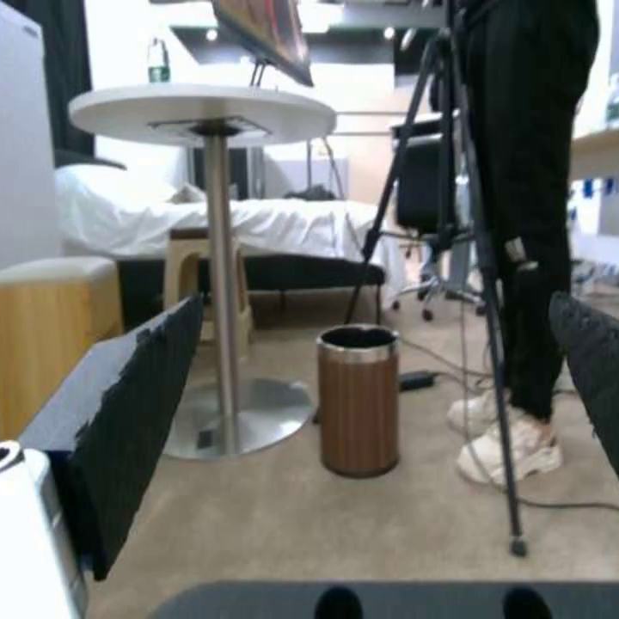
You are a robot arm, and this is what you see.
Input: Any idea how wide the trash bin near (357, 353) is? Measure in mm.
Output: Around 197 millimeters
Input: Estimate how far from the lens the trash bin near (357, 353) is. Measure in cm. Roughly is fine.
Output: Around 101 centimeters
